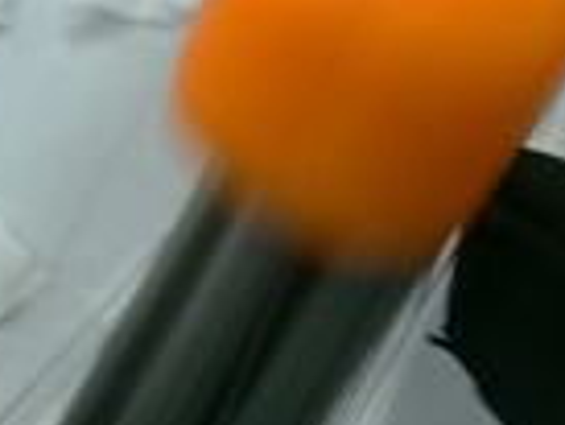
Give me the depth of the surface at (426,146). Use a full sentence. -> The distance between the camera and the surface at (426,146) comes out to 81 millimetres.
Which is nearer to the camera, would you say: the surface at (550,229) or the surface at (92,51)? Use a full sentence. -> Looking at the surface at (550,229) and the surface at (92,51), what sits nearer the lens is the surface at (550,229).
If you measured straight from the surface at (237,290) to the surface at (150,212) with a ruler, what would you get? Use a full sentence. -> The direct distance between the surface at (237,290) and the surface at (150,212) works out to 140 millimetres.
Taking depth into account, what's the distance between the surface at (550,229) and the surface at (476,266)? Use a full sentence. -> From the surface at (550,229) to the surface at (476,266) it is 12 millimetres.
